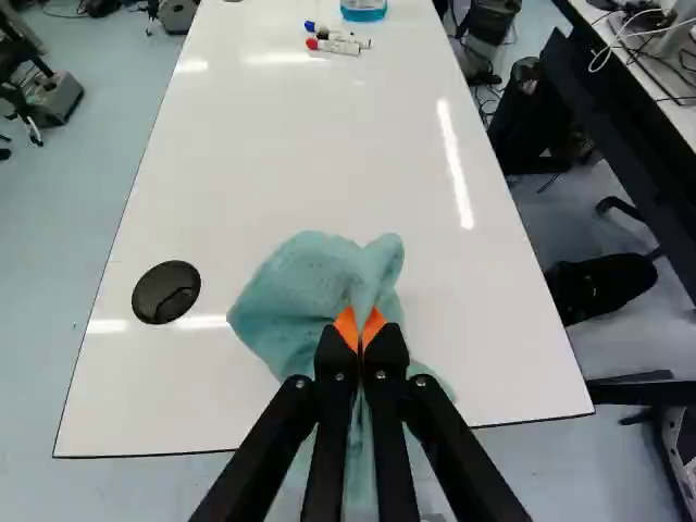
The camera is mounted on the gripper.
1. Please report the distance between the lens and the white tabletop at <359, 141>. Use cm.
About 45 cm.
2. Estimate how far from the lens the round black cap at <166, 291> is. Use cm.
About 34 cm.
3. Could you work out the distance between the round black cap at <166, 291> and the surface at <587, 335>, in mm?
About 1458 mm.
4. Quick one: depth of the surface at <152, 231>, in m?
About 0.38 m.
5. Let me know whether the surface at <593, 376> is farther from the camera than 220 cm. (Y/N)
N.
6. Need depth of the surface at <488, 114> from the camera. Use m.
About 1.59 m.
